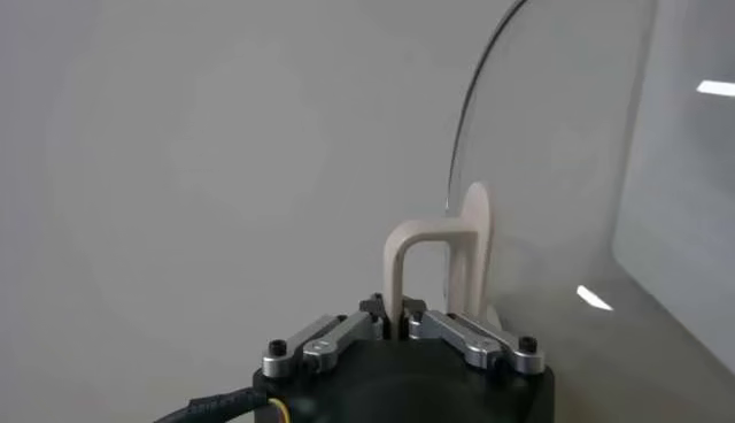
1. Guess how far the surface at x=26, y=347 is from the lens. [millimeters] Reply in plain English.
Close to 899 millimetres.
2. The surface at x=222, y=159 or the surface at x=1, y=284: which one is farther away from the camera? Reply in plain English.
Looks like the surface at x=1, y=284.
3. Let me know the depth of the surface at x=30, y=301. [millimeters] Reply in plain English.
The camera is 841 millimetres from the surface at x=30, y=301.
4. The surface at x=26, y=347 to the surface at x=30, y=301, how far? [millimeters] Reply in plain English.
They're about 149 millimetres apart.
5. Distance of the surface at x=145, y=393 from camera < 500 millimetres? Yes or no?
no
6. Judging from the image, how far is the surface at x=222, y=159 from the surface at x=1, y=284? [millimeters] Reply in plain English.
I'd say 641 millimetres.
7. What's the z-distance of the surface at x=55, y=286 from the camera? [millimeters] Reply in plain English.
Maybe 814 millimetres.
